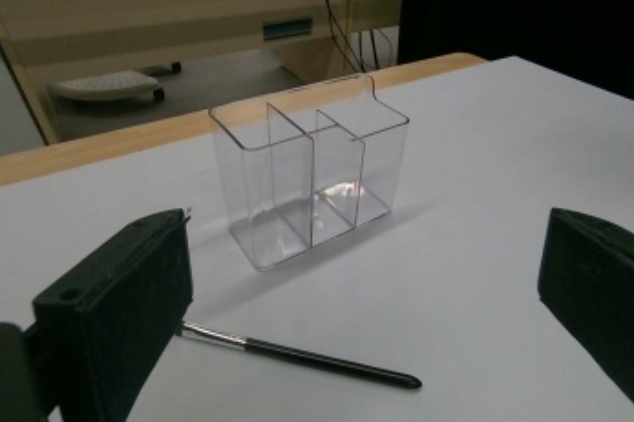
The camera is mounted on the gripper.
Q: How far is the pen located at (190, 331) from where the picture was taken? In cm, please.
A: I'd estimate 24.0 centimetres.
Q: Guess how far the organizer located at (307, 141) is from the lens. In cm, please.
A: 23.6 centimetres from the camera.
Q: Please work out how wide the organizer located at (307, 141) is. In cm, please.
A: About 13.2 centimetres.
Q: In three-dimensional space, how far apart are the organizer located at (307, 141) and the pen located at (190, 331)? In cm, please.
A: Somewhere around 13.5 centimetres.
